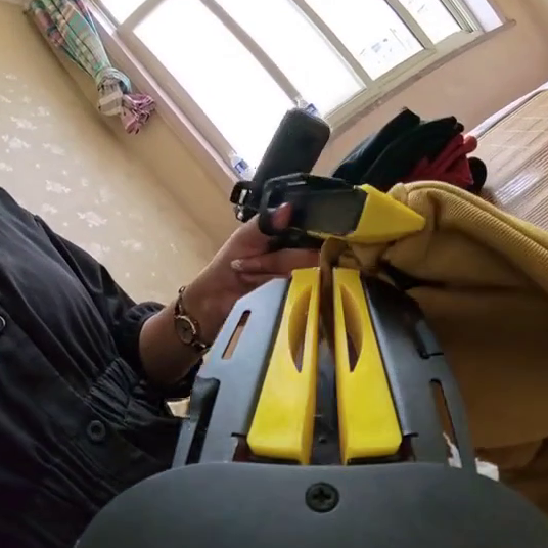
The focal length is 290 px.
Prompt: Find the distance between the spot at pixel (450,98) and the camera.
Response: Its depth is about 61.6in.

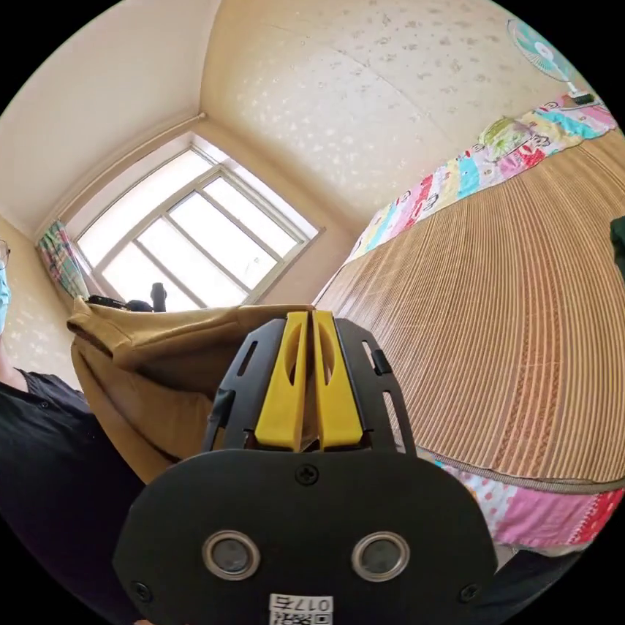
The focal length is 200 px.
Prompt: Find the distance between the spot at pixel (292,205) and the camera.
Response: Its depth is about 105.4in.

